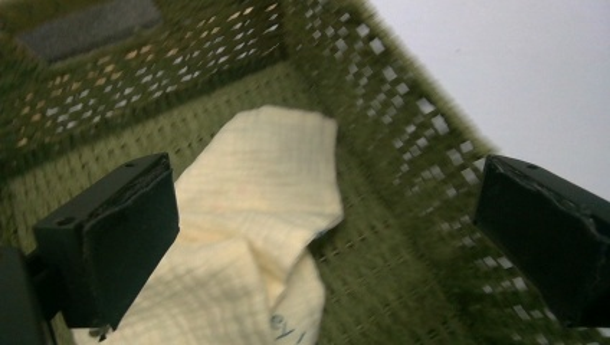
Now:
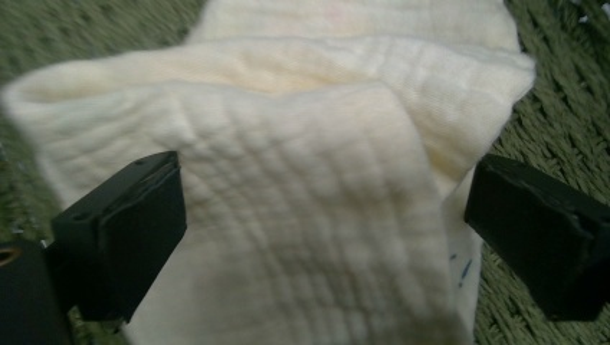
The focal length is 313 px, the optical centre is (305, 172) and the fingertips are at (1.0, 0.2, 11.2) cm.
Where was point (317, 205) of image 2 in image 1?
[213, 302]
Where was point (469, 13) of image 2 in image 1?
[315, 188]
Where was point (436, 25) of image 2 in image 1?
[298, 194]
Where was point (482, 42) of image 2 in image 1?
[324, 203]
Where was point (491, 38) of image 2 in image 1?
[329, 200]
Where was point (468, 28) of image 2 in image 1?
[315, 195]
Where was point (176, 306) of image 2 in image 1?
out of view
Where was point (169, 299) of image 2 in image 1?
out of view
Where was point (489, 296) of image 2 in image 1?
out of view
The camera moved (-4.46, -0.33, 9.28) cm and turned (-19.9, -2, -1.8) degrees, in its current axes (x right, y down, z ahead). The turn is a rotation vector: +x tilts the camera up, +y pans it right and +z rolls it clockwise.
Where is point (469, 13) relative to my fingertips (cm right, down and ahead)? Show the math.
Match in image 1: (315, 188)
Lens distortion: small
With the camera's turn undone = (315, 188) rotated by (19.9, 2, 1.8) degrees = (328, 77)
Parallax in x = 328 - 469 = -141 px
Pixels from centre = 328 - 305 = 23 px
Depth = (focal length * move right - pixels from centre * move ahead) / parallax = (313 * (-4.46) - 23 * 9.28) / (-141) = (-1395.98 - 213.44) / (-141) = -1609.42 / (-141) = 11.4 cm
Right of the camera ~ 6.1 cm
Down from the camera ~ -5.9 cm
Offset = (right, down, depth) - fingertips = (6.1, -5.9, 11.4) - (1.0, 0.2, 11.2) = (5.1, -6.1, 0.2) cm
Would the fingertips close on that exact spot? no
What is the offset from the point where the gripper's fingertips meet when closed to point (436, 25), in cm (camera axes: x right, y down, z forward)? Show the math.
Match in image 1: (298, 194)
Lens distortion: small
With the camera's turn undone = (298, 194) rotated by (19.9, 2, 1.8) degrees = (310, 83)
Parallax in x = 310 - 436 = -126 px
Pixels from centre = 310 - 305 = 5 px
Depth = (focal length * move right - pixels from centre * move ahead) / parallax = (313 * (-4.46) - 5 * 9.28) / (-126) = (-1395.98 - 46.4) / (-126) = -1442.38 / (-126) = 11.4 cm
Right of the camera = (x - centre x) * depth / focal length = (436 - 305) * 11.4 / 313 = 4.8 cm
Down from the camera = (y - centre y) * depth / focal length = (25 - 172) * 11.4 / 313 = -5.4 cm
Offset = (right, down, depth) - fingertips = (4.8, -5.4, 11.4) - (1.0, 0.2, 11.2) = (3.8, -5.6, 0.2) cm
Would the fingertips close on that exact spot? no
